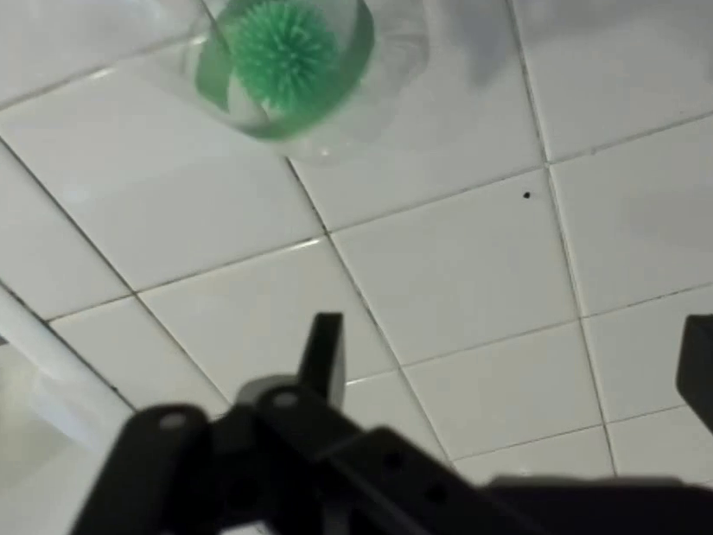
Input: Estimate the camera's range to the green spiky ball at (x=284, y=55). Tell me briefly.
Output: The green spiky ball at (x=284, y=55) sits 24.5 cm from the camera.
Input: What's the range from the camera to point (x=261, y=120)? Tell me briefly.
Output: In this image, the depth of point (x=261, y=120) is roughly 27.9 cm.
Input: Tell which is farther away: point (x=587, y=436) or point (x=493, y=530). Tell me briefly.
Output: Between point (x=493, y=530) and point (x=587, y=436), the one that lies farther from the camera is point (x=587, y=436).
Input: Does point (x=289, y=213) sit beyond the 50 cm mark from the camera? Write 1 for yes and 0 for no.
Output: 0
